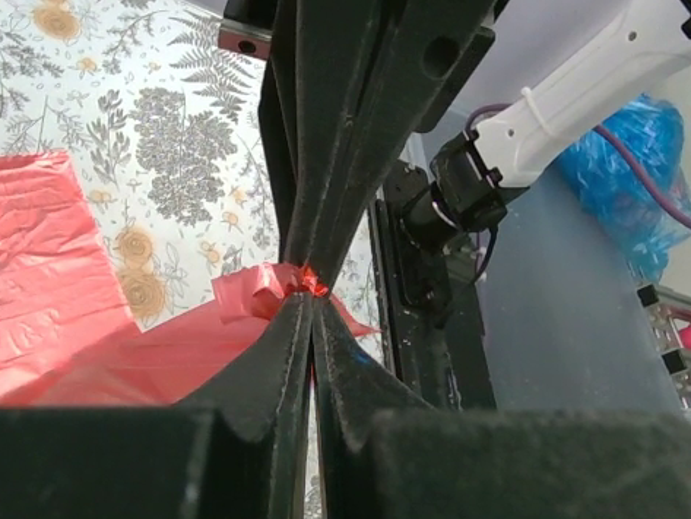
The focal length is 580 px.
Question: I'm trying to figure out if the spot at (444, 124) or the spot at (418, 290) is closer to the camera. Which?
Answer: The spot at (418, 290).

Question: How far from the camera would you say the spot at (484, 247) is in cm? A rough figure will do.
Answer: 73 centimeters.

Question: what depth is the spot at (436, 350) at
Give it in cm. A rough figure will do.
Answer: 59 centimeters.

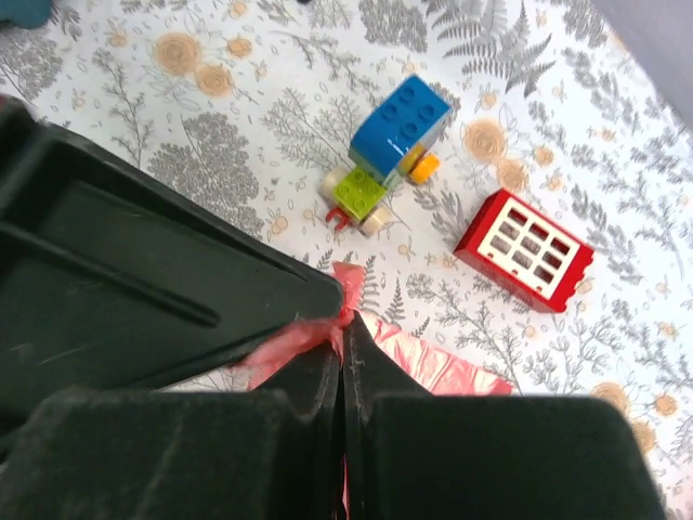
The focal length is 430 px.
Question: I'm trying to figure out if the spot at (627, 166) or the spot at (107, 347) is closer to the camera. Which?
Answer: The spot at (107, 347).

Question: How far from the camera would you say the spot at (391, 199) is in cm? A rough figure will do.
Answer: 38 centimeters.

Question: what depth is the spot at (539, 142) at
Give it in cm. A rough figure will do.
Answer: 40 centimeters.

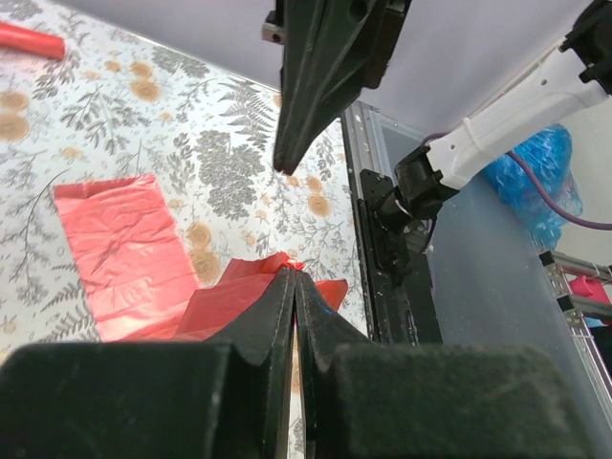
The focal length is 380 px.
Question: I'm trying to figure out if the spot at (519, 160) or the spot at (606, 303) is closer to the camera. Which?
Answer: The spot at (519, 160).

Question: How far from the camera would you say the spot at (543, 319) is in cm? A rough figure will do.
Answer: 74 centimeters.

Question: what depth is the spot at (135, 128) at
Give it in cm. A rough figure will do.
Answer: 49 centimeters.

